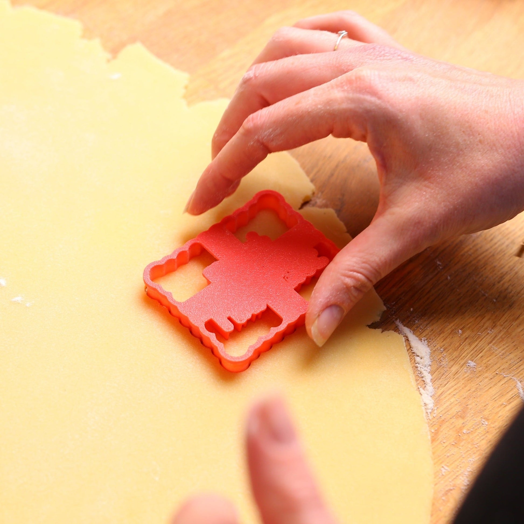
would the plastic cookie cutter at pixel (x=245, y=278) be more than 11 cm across no
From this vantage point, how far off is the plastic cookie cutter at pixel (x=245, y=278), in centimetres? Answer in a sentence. From the viewpoint of this photo, the plastic cookie cutter at pixel (x=245, y=278) is 26.5 cm away.
